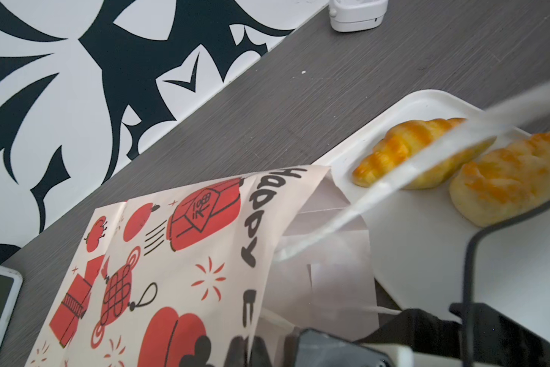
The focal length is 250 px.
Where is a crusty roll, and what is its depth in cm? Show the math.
Position in the image: (500, 185)
Endpoints: (513, 142), (538, 204)
Size in pixels = √((538 - 513)² + (204 - 142)²) = 67 px
Physical size ≈ 5.8 cm
Distance = focal length · physical size / size in pixels = 250 · 5.8 / 67 = 21.6 cm
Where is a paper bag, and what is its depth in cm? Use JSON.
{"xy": [161, 291], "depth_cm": 13.9}
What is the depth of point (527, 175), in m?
0.222
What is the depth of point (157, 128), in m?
0.508
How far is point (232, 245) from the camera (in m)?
0.119
